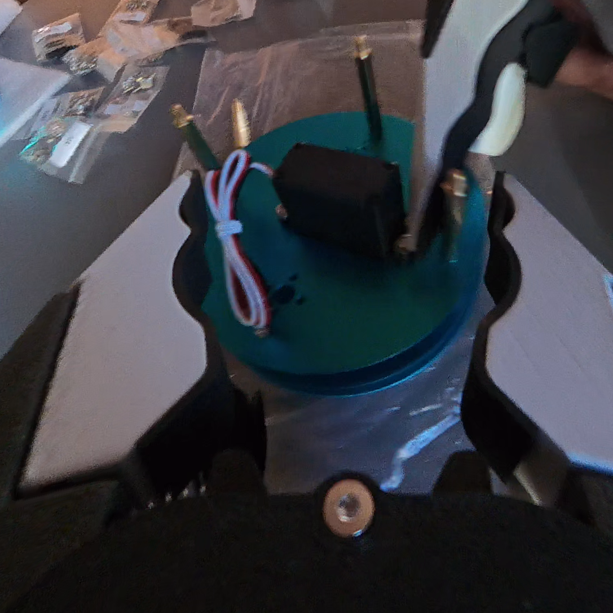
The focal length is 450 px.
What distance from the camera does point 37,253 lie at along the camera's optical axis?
265 mm

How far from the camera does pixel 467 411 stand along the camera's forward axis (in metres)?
0.085

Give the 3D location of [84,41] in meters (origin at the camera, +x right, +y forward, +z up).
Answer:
(-0.178, 0.351, 0.218)

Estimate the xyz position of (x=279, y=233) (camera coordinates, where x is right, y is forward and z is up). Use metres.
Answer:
(-0.009, 0.176, 0.031)

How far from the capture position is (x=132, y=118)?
292mm

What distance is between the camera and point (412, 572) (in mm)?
52

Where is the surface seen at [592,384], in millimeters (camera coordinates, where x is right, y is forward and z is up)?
(44, 69, -11)

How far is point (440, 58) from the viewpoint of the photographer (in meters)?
0.127

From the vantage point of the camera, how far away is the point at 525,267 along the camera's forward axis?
89 millimetres

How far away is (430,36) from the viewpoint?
12.9cm

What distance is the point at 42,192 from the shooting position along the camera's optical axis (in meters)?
0.284

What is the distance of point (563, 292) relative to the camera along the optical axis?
83mm
